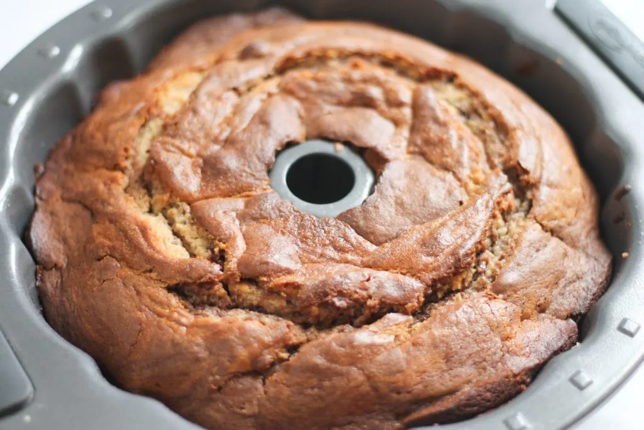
In the real world, how wide is the pan center tube in m? Just the number.
=> 0.042
How far away from the viewer does the pan center tube sit in m? Just the number.
=> 0.451
